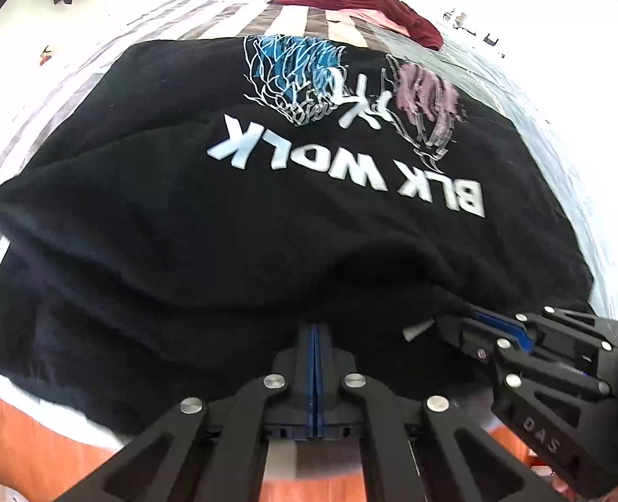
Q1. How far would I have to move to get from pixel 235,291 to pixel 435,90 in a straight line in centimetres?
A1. 31.2 centimetres.

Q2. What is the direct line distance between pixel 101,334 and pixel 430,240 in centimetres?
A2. 20.6 centimetres.

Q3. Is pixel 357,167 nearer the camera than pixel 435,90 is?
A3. Yes.

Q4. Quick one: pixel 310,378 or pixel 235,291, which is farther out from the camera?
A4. Pixel 235,291.

